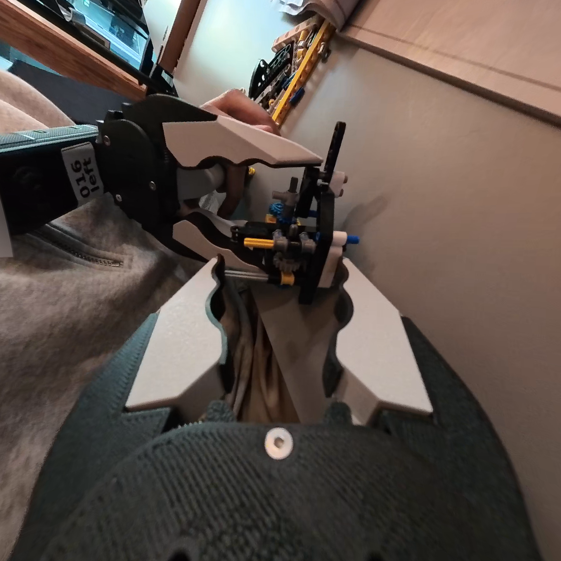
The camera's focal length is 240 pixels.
1. What distance is point (92, 486) from the camera at? Tell me briefly.
The camera is separated from point (92, 486) by 0.047 m.
2. Depth-wise, which is further back, point (239, 21) or point (454, 126)? Tell me briefly.
Between point (239, 21) and point (454, 126), the greater distance from the camera belongs to point (239, 21).
3. How far is point (175, 2) located from the assembly at (306, 240)? Tell me briefly.
Point (175, 2) and the assembly at (306, 240) sit about 0.843 m from each other.
4. Is distance camera to the assembly at (306, 240) smaller than 0.06 m? (yes/no)
no
5. Is it more than 0.2 m from the camera to point (493, 125)? (yes/no)
no
